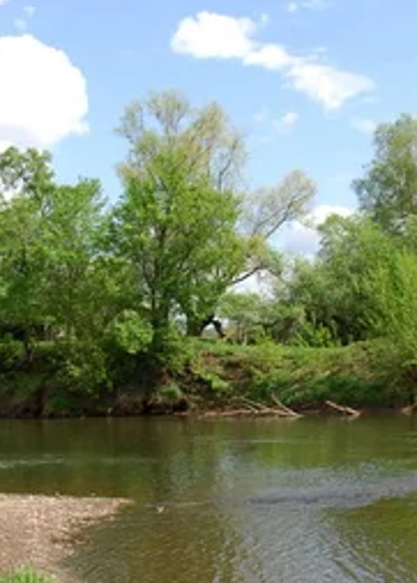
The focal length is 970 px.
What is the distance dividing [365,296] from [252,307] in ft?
25.8

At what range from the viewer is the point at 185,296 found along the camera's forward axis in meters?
62.1

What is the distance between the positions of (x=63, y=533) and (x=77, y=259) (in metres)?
42.1

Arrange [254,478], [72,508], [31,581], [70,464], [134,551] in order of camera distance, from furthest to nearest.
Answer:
1. [70,464]
2. [254,478]
3. [72,508]
4. [134,551]
5. [31,581]

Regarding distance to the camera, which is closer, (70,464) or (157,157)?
(70,464)

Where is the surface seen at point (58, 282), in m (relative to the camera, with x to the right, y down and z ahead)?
(-9.58, -0.65, 64.09)

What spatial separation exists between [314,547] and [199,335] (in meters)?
46.6

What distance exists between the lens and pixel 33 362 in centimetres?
6837

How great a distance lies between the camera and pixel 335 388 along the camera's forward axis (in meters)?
59.0

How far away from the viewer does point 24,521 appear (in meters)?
22.3

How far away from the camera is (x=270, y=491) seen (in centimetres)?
2609

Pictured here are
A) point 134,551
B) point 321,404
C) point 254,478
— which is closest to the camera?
point 134,551

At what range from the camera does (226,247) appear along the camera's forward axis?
6131 centimetres

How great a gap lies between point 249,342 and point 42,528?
48.2 m

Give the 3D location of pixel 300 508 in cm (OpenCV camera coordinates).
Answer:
(220, 511, 2319)

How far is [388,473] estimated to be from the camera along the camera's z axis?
28305mm

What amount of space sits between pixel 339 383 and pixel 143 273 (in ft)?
47.2

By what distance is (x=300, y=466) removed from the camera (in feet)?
103

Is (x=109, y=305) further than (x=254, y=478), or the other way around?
(x=109, y=305)

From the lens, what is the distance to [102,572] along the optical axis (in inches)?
694

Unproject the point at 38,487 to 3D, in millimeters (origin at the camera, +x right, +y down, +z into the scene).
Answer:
(-4916, 5686, 29488)

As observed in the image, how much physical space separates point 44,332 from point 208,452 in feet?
115
